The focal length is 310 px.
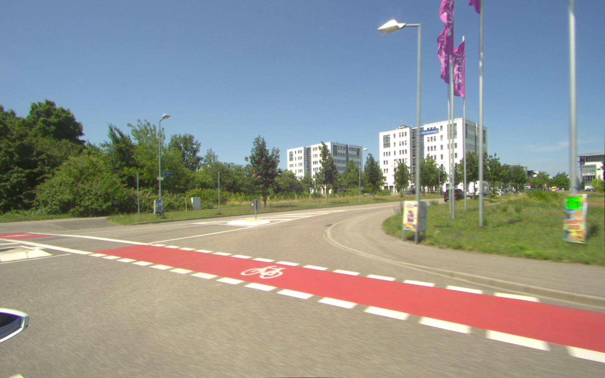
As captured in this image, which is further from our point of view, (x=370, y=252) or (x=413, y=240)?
(x=413, y=240)

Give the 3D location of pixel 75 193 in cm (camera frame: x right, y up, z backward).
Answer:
(-1719, 12, -2343)

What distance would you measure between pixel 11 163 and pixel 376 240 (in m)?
31.3

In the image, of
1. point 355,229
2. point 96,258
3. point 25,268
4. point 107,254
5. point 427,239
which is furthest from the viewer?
point 355,229

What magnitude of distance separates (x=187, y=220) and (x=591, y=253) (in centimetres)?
1907

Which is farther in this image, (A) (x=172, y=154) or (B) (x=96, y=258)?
(A) (x=172, y=154)

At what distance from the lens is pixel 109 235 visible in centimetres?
1207

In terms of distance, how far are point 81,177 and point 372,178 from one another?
34.7 meters

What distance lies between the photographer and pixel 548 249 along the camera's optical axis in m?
7.29

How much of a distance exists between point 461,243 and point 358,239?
10.7 ft

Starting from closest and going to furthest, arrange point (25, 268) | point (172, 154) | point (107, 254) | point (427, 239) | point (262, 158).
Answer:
1. point (25, 268)
2. point (107, 254)
3. point (427, 239)
4. point (262, 158)
5. point (172, 154)

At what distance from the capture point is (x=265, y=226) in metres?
15.0

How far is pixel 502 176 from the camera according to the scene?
42269 mm

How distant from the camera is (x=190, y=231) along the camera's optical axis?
13.1 m

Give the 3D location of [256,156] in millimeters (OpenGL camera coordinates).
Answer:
(-4358, 3475, -29350)

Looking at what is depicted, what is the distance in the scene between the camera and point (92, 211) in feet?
78.5

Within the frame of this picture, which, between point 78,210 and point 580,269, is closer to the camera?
point 580,269

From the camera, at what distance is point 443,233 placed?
35.5ft

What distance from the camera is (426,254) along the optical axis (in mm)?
7935

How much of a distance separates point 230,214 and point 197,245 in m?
14.5

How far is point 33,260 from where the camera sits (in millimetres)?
7459

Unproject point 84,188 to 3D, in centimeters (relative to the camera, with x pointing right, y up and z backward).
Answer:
(-1701, 47, -2410)

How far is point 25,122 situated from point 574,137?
122ft
